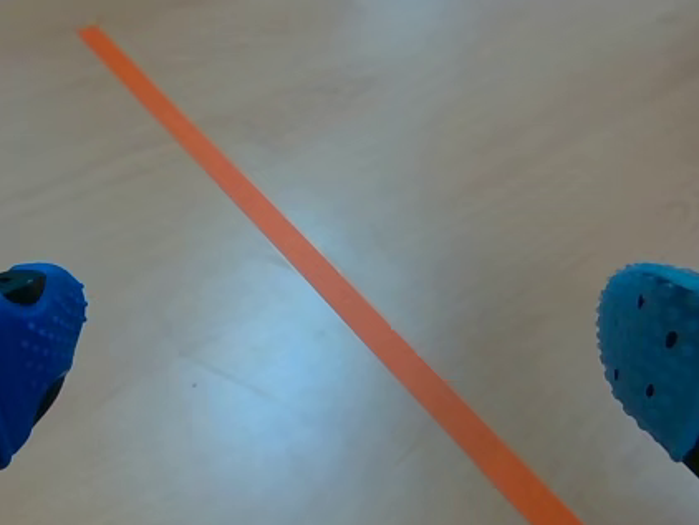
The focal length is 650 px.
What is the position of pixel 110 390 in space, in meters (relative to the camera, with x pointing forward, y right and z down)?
(0.325, -0.123, 0.066)

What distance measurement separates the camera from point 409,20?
56.5 centimetres

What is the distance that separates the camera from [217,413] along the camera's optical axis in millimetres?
325

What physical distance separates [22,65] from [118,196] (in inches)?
6.56

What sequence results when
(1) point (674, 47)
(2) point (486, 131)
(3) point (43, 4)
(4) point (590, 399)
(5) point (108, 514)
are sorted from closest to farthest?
1. (5) point (108, 514)
2. (4) point (590, 399)
3. (2) point (486, 131)
4. (3) point (43, 4)
5. (1) point (674, 47)

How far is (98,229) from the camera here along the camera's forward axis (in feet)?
1.275

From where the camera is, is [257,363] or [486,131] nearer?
[257,363]

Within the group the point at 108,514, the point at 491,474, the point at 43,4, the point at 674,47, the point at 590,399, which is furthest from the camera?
the point at 674,47

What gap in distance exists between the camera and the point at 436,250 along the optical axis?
1.337 ft

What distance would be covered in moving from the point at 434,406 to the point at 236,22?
1.207 feet

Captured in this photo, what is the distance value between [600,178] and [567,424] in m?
0.197

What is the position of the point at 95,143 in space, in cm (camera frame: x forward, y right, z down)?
(43.5, -17.5, -8.2)

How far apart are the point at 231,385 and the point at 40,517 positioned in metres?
0.108

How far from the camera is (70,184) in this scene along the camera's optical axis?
0.409 meters

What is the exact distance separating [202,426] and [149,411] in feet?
0.092

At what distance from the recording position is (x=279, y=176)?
43.3cm

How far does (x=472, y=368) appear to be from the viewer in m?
0.358

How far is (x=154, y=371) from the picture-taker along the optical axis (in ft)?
1.096

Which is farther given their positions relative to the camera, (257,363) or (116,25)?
(116,25)

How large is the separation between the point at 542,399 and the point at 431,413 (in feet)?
0.198

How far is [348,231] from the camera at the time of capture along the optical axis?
410mm

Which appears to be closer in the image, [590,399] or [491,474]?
[491,474]

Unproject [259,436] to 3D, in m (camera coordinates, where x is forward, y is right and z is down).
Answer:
(0.320, -0.045, 0.086)
